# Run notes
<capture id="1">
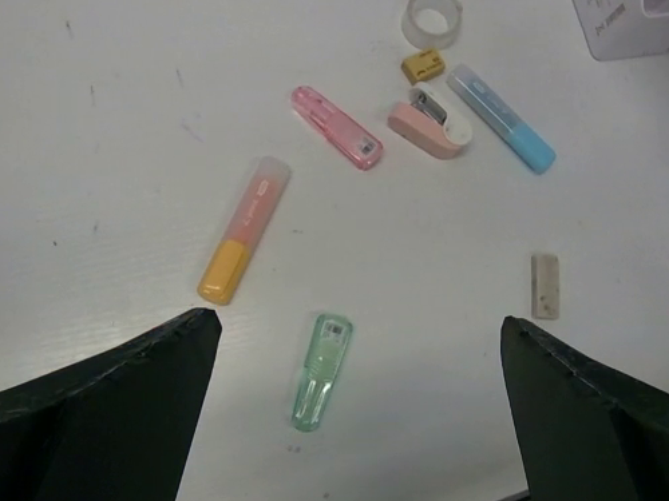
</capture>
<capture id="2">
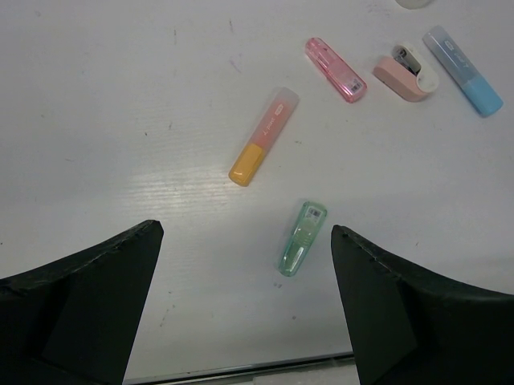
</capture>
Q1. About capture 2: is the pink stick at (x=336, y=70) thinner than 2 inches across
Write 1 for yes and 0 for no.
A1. 1

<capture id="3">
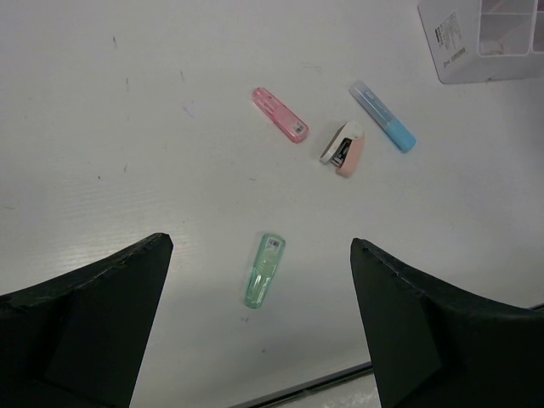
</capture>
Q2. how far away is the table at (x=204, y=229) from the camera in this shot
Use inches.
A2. 14.7 inches.

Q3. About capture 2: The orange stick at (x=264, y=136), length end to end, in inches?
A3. 4.7 inches.

